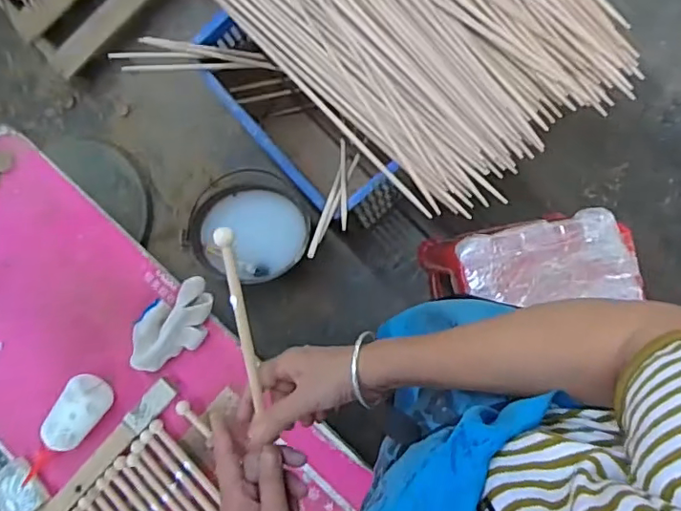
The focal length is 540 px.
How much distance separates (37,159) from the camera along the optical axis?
778 mm

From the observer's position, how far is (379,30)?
3.135 ft

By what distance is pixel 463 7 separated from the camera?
0.942 m

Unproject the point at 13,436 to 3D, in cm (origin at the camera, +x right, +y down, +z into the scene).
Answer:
(-48.0, 26.5, 79.2)

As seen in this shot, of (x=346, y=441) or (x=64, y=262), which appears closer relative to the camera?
(x=346, y=441)

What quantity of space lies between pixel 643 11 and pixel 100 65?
139.4 centimetres

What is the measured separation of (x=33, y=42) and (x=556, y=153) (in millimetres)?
1394

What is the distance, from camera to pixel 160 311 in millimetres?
740

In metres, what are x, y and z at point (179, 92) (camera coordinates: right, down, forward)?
(-0.428, -0.433, 1.414)

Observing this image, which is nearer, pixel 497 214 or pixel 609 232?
pixel 609 232

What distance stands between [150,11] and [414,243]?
0.931 meters

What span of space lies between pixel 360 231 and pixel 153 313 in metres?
0.710

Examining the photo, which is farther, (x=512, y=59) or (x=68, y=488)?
(x=512, y=59)

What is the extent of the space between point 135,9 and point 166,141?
0.350 metres

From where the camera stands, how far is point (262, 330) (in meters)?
1.188

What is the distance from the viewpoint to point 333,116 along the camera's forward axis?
993 millimetres

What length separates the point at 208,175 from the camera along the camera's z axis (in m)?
1.439

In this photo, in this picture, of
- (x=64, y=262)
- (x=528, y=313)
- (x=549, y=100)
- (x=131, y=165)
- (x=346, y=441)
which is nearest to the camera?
(x=528, y=313)

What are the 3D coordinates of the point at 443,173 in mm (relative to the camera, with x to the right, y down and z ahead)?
(180, -144, 934)

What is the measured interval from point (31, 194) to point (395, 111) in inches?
23.68

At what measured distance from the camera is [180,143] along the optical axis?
143.8 centimetres

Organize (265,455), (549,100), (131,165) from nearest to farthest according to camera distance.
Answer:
(265,455) < (549,100) < (131,165)

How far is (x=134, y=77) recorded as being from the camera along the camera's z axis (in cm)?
142.5
